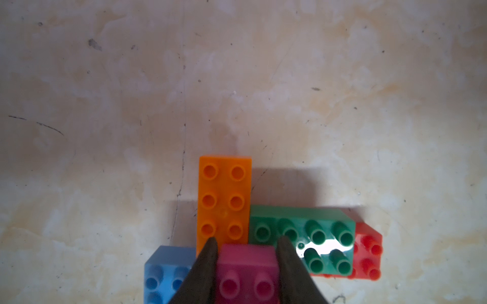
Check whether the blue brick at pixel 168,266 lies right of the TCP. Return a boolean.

false

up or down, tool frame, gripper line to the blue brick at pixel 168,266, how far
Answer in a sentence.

Go 2 cm down.

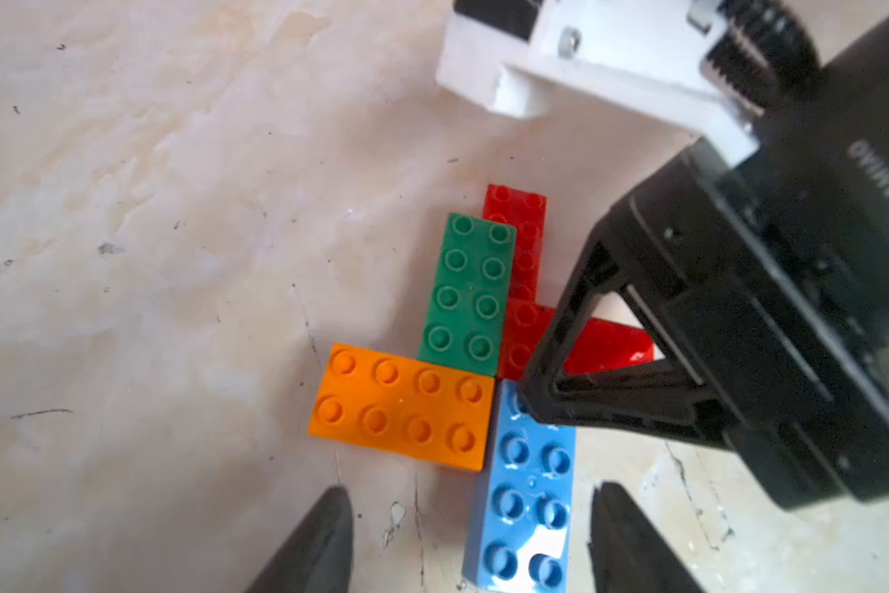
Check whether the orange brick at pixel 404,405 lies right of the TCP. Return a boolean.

false

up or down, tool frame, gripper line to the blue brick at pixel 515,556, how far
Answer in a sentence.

Go 6 cm down.

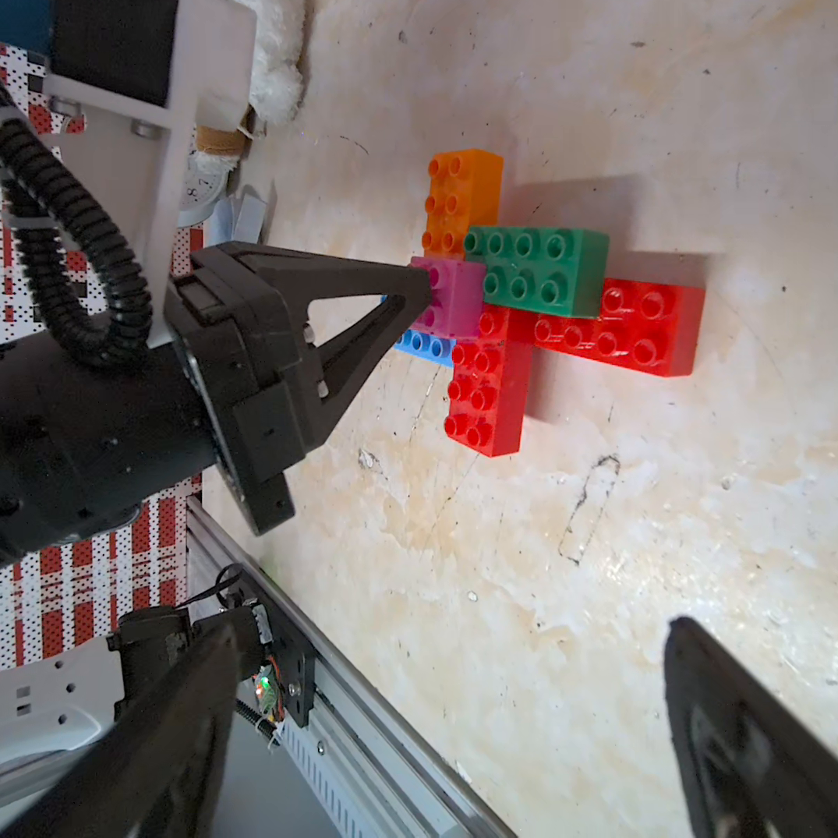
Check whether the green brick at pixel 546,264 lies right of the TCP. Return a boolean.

true

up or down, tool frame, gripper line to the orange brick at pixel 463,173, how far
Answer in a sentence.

Go 5 cm up.

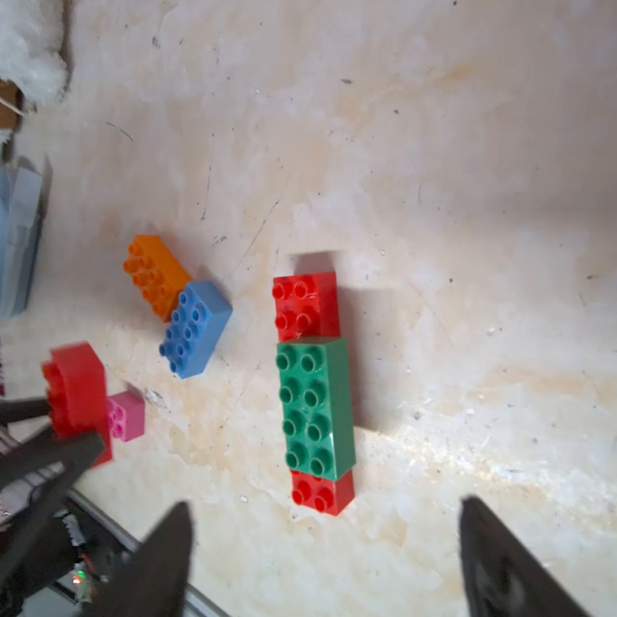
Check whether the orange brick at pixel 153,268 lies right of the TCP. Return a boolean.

false

